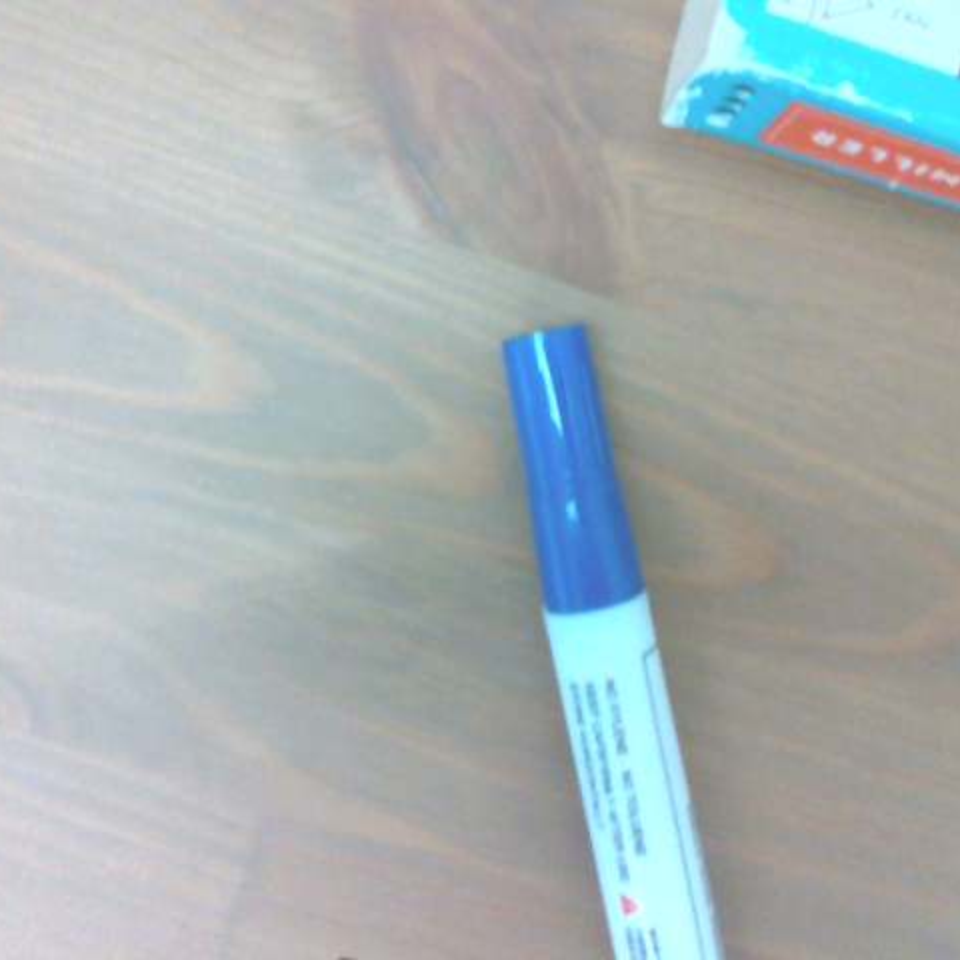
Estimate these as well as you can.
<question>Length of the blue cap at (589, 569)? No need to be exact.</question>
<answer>approx. 41 mm</answer>
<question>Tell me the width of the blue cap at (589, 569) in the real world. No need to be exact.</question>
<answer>approx. 13 mm</answer>
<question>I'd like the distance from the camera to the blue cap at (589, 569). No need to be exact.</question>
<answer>approx. 174 mm</answer>
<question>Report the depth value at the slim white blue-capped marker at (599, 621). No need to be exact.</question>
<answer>approx. 174 mm</answer>
